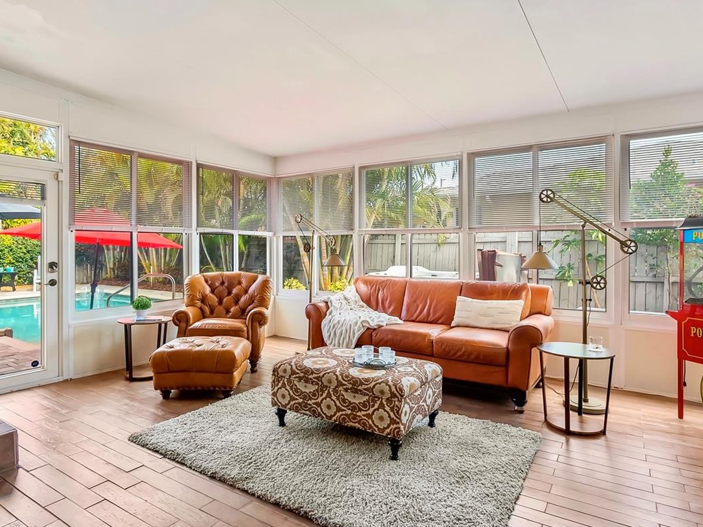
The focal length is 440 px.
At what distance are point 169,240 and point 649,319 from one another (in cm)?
503

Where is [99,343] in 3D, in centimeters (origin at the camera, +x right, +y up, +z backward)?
(-257, -81, -443)

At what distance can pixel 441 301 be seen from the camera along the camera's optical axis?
4741 mm

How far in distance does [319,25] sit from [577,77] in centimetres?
220

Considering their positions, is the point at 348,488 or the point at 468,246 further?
the point at 468,246

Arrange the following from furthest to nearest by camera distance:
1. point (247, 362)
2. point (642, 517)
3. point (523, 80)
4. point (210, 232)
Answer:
point (210, 232)
point (247, 362)
point (523, 80)
point (642, 517)

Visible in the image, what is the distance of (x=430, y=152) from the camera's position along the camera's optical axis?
5.34 m

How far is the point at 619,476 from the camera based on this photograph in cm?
259

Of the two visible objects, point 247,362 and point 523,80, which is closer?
point 523,80

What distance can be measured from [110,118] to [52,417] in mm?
2885

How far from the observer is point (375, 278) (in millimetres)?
5293

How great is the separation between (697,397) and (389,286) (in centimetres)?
296

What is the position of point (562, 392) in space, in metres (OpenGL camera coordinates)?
(1.92, -1.18, -4.12)

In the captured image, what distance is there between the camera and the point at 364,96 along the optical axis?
405 cm

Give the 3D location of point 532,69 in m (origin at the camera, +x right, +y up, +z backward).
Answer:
(1.39, 1.50, -3.48)

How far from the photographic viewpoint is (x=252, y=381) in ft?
13.9

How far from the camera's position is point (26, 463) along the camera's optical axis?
2563 millimetres

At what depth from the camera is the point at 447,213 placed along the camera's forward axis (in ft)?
17.3

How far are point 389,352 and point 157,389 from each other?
199cm

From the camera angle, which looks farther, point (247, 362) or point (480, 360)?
point (247, 362)

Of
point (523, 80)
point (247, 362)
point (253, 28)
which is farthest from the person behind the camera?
point (247, 362)

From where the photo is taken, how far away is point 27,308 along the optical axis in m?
3.98

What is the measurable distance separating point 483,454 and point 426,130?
3.66 meters
